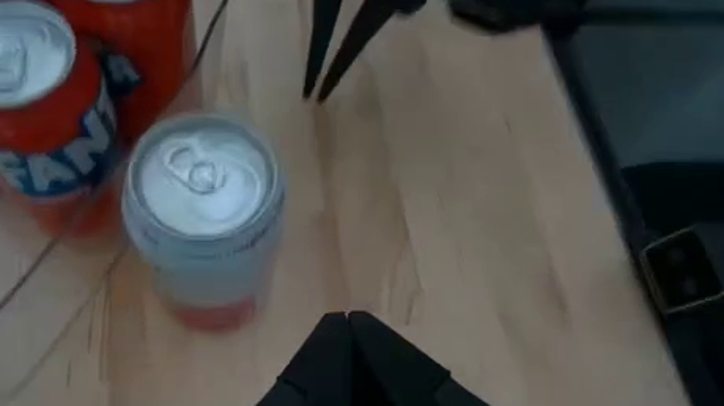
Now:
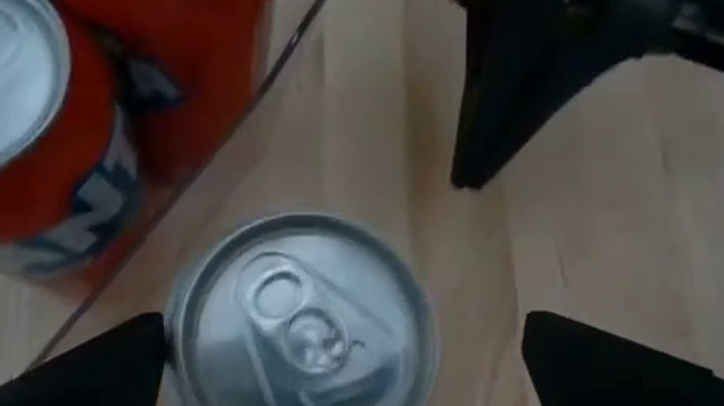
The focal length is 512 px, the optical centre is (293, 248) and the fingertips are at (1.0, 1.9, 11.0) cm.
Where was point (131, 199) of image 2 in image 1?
[114, 145]
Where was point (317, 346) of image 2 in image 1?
[207, 178]
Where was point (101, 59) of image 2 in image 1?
[92, 52]
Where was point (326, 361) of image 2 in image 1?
[212, 184]
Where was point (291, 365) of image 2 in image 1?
[193, 188]
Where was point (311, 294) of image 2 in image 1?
[201, 156]
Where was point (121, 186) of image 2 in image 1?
[108, 130]
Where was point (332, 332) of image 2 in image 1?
[215, 172]
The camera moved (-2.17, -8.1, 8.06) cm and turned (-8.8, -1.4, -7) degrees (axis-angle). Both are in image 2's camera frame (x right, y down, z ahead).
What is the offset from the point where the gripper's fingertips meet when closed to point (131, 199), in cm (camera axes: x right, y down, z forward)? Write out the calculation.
Same point in image 1: (114, 145)
Lens distortion: small
Without the rotation = (114, 145) rotated by (8.8, 1.4, 7) degrees = (139, 40)
Shift in y = 40 - 199 = -159 px
Pixels from centre = 40 - 248 = -208 px
Depth = (focal length * move down - pixels from centre * move ahead) / shift = (512 * (-8.1) - (-208) * 8.06) / (-159) = (-4147.2 - (-1676.48)) / (-159) = -2470.72 / (-159) = 15.5 cm
Right of the camera = (x - centre x) * depth / focal length = (131 - 293) * 15.5 / 512 = -4.9 cm
Down from the camera = (y - centre y) * depth / focal length = (199 - 248) * 15.5 / 512 = -1.5 cm
From the fingertips = (right, down, depth) - fingertips = (-4.9, -1.5, 15.5) - (1.0, 1.9, 11.0) = (-5.9, -3.4, 4.5) cm
Is that point where the fingertips would close? no
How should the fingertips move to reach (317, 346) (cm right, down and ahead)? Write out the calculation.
Same point in image 1: (207, 178)
Lens distortion: small
Without the rotation = (207, 178) rotated by (8.8, 1.4, 7) degrees = (231, 86)
Shift in y = 86 - 346 = -260 px
Pixels from centre = 86 - 248 = -162 px
Depth = (focal length * move down - pixels from centre * move ahead) / shift = (512 * (-8.1) - (-162) * 8.06) / (-260) = (-4147.2 - (-1305.72)) / (-260) = -2841.48 / (-260) = 10.9 cm
Right of the camera = (x - centre x) * depth / focal length = (317 - 293) * 10.9 / 512 = 0.5 cm
Down from the camera = (y - centre y) * depth / focal length = (346 - 248) * 10.9 / 512 = 2.1 cm
From the fingertips = (right, down, depth) - fingertips = (0.5, 2.1, 10.9) - (1.0, 1.9, 11.0) = (-0.5, 0.2, -0.1) cm
Is that point where the fingertips would close? yes
